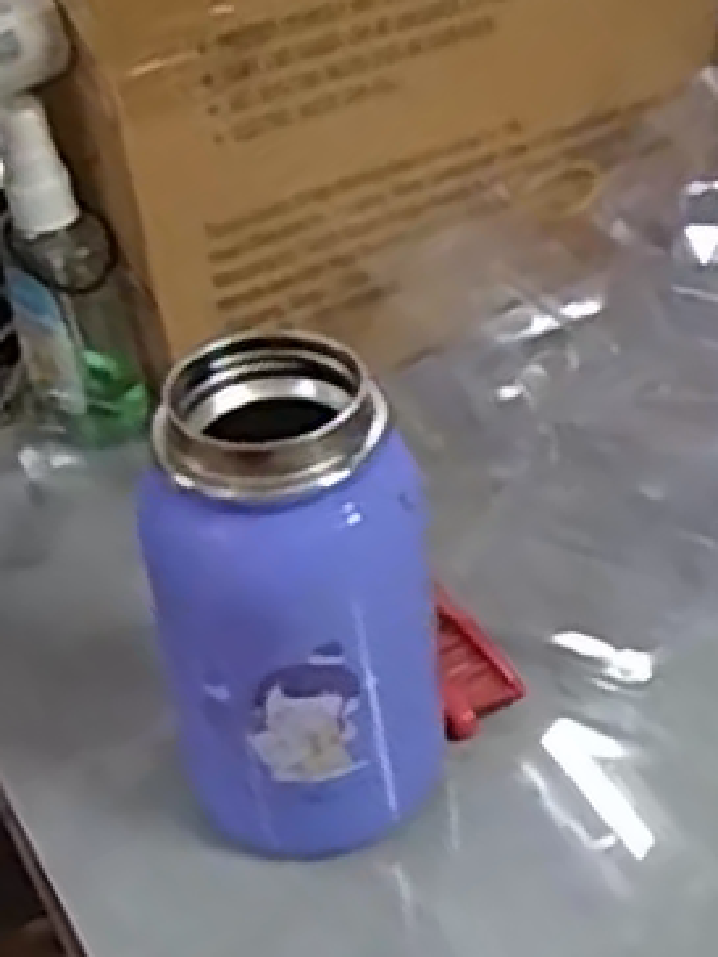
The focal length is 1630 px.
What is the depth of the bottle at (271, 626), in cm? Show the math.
Edges: (257, 331), (324, 854)
Physical size ~ 14.7 cm
Size in pixels = sqrt((324 - 257)**2 + (854 - 331)**2) = 527 px
Depth = focal length * physical size / size in pixels = 1630 * 14.7 / 527 = 45.5 cm
